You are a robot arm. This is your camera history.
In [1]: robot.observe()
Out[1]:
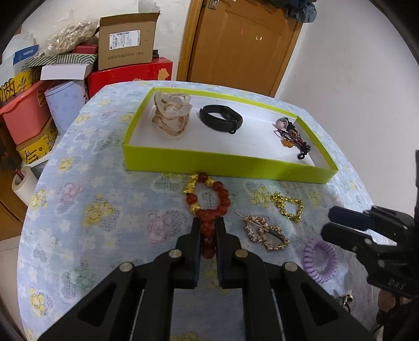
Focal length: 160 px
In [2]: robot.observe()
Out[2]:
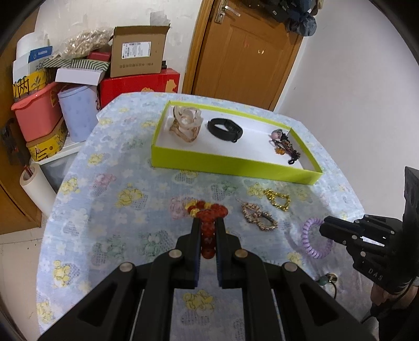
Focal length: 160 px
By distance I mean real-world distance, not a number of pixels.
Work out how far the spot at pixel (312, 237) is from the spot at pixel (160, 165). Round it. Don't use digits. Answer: twenty-three centimetres
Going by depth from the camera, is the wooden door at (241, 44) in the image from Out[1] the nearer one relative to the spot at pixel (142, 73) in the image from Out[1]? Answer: no
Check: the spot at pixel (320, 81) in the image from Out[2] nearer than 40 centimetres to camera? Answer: no
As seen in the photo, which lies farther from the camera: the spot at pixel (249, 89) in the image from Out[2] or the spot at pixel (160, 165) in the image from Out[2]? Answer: the spot at pixel (249, 89) in the image from Out[2]
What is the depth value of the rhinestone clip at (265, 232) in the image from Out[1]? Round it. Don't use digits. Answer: fourteen centimetres
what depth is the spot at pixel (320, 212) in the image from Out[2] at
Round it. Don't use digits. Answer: twenty-one centimetres
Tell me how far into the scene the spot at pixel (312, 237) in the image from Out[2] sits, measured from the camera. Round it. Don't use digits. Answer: eighteen centimetres
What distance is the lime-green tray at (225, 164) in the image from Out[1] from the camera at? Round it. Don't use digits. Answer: fifteen centimetres
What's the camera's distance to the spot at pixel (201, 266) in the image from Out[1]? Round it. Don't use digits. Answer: eleven centimetres
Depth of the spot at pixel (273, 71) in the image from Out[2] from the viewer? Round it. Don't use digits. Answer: one hundred centimetres
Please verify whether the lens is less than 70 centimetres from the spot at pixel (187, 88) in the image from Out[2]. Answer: no
